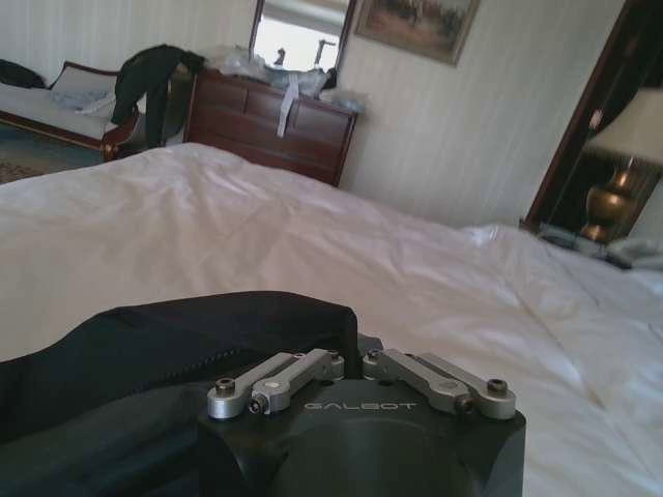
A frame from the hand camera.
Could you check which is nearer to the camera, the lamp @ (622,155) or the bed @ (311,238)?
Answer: bed
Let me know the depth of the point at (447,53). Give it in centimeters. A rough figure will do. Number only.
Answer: 302
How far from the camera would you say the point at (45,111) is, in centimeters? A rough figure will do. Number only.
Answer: 266
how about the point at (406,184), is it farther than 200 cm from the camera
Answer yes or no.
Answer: Yes.
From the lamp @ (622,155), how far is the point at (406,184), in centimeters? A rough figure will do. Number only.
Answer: 168
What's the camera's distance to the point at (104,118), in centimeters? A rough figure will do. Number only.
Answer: 267
